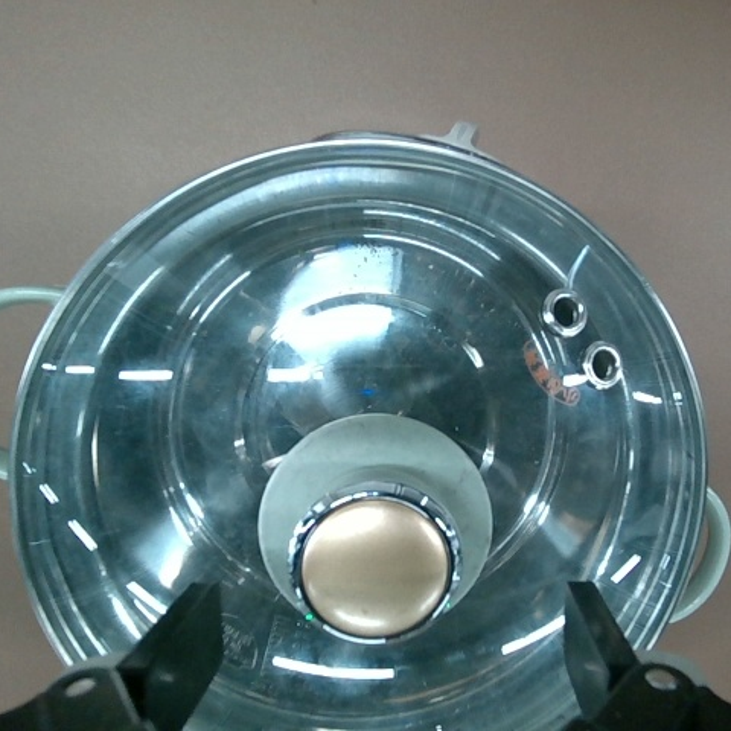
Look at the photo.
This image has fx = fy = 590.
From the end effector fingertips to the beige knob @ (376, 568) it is 1.8 cm.
